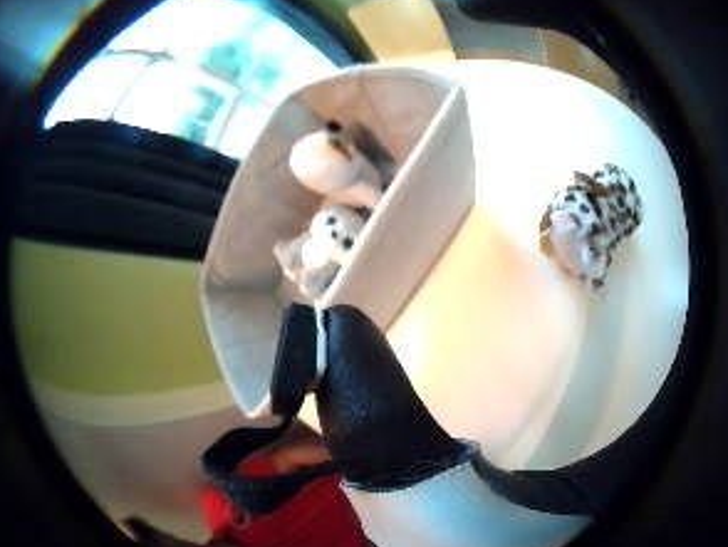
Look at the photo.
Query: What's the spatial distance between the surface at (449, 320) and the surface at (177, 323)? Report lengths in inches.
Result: approx. 22.0 inches
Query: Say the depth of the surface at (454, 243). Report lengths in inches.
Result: approx. 8.8 inches
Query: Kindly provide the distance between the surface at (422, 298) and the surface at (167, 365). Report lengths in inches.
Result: approx. 22.7 inches
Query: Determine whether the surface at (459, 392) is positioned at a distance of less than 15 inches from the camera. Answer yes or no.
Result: yes
